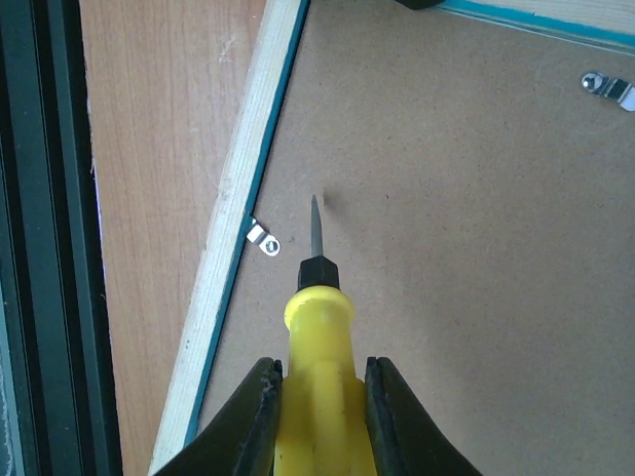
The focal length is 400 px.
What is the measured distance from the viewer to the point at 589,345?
6.55 inches

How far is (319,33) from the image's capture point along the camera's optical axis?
17.1 centimetres

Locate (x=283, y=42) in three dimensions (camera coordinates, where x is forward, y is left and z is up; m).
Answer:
(0.168, 0.015, 0.082)

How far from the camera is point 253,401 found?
0.232 ft

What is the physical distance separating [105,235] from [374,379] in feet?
0.591

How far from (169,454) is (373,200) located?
17.4 centimetres

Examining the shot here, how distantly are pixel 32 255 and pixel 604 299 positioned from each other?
27.9 cm

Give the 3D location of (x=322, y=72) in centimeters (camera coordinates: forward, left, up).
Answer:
(17.2, -0.2, 7.1)

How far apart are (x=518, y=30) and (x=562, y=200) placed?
0.069m

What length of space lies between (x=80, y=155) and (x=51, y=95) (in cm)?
3.4

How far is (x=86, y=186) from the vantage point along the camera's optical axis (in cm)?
20.9

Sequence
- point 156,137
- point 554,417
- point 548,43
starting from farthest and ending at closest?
point 156,137 → point 554,417 → point 548,43

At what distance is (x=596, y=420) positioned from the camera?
0.171 metres

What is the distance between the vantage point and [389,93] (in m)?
0.168

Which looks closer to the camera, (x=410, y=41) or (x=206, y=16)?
(x=410, y=41)

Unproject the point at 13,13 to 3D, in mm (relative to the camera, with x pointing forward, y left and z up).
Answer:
(203, 155, 115)

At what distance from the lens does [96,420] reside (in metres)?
0.222

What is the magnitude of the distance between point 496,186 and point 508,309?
0.052 meters

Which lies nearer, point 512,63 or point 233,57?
point 512,63

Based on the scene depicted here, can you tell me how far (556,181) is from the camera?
0.523ft

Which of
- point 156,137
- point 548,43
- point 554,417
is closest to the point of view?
point 548,43

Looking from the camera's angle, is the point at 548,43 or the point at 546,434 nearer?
the point at 548,43

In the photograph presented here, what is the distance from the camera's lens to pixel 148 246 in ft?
0.675
